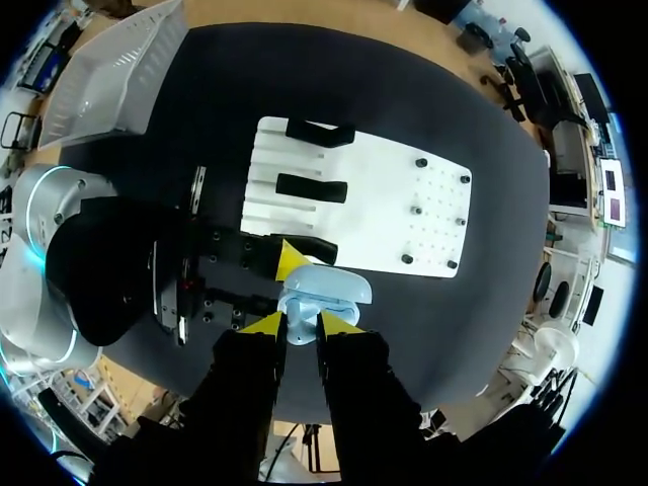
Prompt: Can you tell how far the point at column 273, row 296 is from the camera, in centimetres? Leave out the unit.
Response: 25.0

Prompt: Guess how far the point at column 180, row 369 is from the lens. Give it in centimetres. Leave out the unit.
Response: 26.2

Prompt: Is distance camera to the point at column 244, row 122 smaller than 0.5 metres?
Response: yes

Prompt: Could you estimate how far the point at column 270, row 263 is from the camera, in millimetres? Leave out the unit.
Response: 119

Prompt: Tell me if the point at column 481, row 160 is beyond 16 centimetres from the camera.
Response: yes

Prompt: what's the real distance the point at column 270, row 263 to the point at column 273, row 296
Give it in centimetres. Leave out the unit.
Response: 14.4

